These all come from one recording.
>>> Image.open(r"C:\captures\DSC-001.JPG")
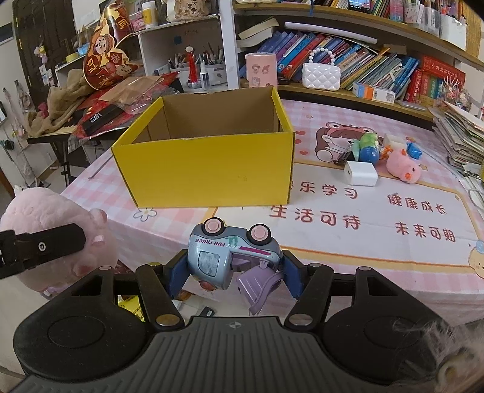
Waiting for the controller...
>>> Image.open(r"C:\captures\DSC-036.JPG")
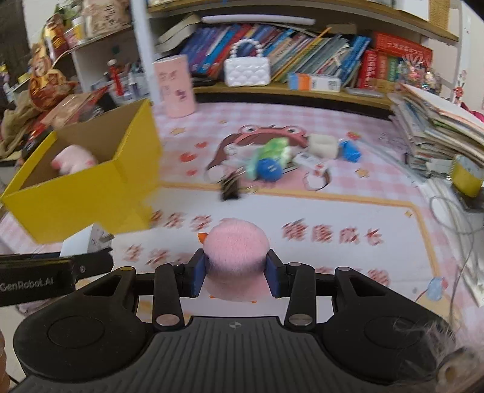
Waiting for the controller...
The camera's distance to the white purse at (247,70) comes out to 55.4 cm.
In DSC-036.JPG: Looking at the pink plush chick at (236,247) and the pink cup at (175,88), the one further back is the pink cup.
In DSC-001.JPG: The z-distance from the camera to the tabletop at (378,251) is 25.3 cm.
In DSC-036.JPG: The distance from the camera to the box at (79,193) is 23.4 cm.
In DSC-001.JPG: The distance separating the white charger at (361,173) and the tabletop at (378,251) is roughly 14.1 cm.
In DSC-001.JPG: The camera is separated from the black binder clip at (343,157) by 37.2 cm.
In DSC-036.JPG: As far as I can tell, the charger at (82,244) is 15.8 cm from the camera.
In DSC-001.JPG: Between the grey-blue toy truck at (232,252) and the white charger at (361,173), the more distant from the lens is the white charger.
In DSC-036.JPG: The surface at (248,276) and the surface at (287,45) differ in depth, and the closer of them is the surface at (248,276).
